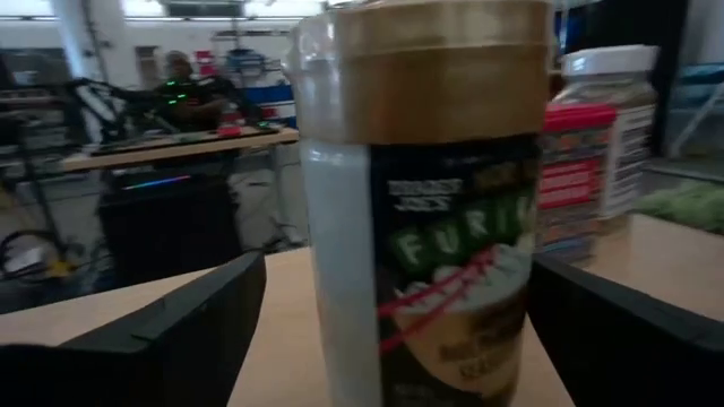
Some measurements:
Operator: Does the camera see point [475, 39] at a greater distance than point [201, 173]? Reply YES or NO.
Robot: NO.
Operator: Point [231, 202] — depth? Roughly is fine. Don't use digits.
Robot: One hundred eighty-six centimetres.
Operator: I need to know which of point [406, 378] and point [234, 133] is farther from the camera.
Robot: Point [234, 133].
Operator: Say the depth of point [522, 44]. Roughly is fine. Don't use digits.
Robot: Seven centimetres.
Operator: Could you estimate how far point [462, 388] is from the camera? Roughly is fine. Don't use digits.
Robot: Nine centimetres.
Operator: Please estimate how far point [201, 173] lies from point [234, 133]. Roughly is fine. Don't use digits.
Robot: Thirty centimetres.
